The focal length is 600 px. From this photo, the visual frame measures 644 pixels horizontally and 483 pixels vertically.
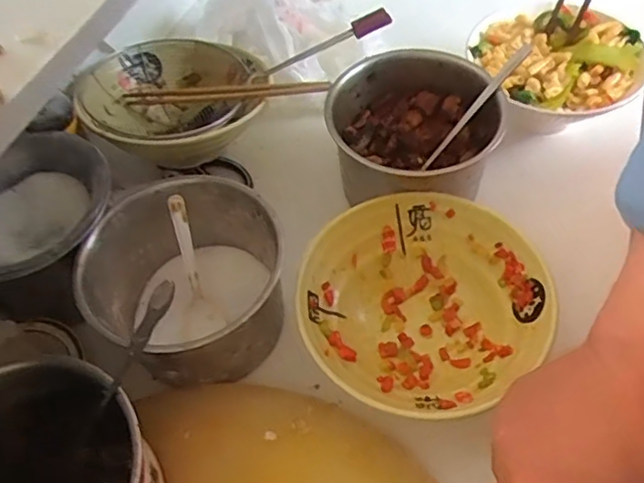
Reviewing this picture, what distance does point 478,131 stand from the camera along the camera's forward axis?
558 millimetres

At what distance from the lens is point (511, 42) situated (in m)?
0.610

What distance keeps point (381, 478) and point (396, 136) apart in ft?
0.993

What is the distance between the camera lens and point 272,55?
639mm

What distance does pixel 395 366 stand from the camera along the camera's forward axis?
48.2 cm

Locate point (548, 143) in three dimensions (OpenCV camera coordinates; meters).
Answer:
(0.232, -0.100, 0.617)

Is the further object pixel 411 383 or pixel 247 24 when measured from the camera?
pixel 247 24

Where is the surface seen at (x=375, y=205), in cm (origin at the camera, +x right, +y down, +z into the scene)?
(4.5, -3.0, 50.9)

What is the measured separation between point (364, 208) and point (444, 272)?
0.297 feet

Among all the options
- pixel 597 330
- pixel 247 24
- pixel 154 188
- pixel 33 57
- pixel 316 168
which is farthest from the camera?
pixel 316 168

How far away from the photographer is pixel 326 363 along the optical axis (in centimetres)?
44.0

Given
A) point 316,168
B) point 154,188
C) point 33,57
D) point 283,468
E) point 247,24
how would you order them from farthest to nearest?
point 316,168, point 247,24, point 154,188, point 283,468, point 33,57

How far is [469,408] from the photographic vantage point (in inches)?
16.02

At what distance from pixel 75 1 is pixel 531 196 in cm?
46.7

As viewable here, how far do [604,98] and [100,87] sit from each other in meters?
0.495

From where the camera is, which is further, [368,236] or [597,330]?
[368,236]

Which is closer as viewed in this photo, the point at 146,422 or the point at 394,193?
the point at 146,422

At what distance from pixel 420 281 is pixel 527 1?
684mm

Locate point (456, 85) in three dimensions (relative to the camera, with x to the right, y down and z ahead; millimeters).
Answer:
(133, -155, 598)

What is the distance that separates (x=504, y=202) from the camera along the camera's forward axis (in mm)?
593

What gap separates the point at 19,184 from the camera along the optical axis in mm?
536

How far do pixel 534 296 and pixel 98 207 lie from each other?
34.9 centimetres

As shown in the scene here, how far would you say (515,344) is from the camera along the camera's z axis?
0.460 meters
